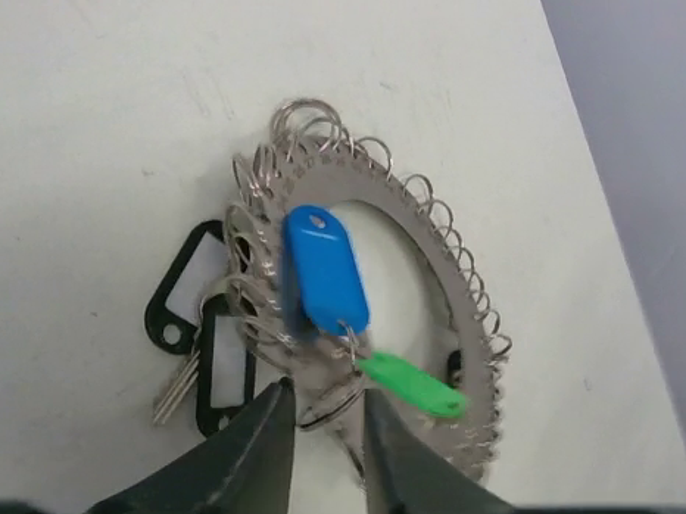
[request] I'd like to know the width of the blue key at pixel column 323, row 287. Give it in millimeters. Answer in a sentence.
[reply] To grasp the blue key at pixel column 323, row 287, the gripper must open about 25 mm.
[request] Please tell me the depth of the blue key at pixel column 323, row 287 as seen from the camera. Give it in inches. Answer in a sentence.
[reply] Seen from the camera, the blue key at pixel column 323, row 287 lies at a depth of 7 in.
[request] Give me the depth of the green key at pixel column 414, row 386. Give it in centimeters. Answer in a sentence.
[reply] The green key at pixel column 414, row 386 is at a depth of 19 cm.
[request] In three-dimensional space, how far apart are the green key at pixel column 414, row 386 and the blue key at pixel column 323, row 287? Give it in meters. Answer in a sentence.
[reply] The blue key at pixel column 323, row 287 lies at a distance from the green key at pixel column 414, row 386 of about 0.05 m.
